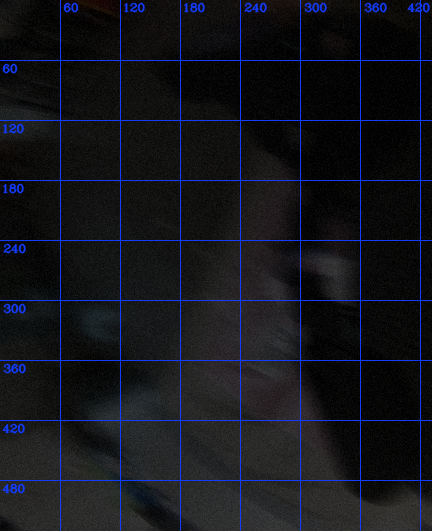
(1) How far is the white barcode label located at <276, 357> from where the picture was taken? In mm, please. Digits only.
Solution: 304
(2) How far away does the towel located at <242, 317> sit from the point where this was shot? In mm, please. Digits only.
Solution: 327
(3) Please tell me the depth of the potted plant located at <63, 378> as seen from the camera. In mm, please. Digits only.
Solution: 1252
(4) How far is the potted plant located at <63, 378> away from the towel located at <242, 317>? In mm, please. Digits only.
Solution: 1569
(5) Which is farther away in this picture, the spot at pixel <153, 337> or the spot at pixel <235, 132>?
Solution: spot at pixel <153, 337>
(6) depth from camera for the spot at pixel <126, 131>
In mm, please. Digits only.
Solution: 1158
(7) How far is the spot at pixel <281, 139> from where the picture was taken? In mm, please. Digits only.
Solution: 191
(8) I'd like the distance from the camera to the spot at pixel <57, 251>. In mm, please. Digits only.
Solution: 1961
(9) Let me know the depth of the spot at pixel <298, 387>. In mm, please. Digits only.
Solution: 289
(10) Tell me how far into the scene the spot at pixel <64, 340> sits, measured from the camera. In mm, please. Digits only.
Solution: 1745
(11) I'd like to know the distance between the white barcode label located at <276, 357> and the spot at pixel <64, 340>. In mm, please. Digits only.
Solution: 2097
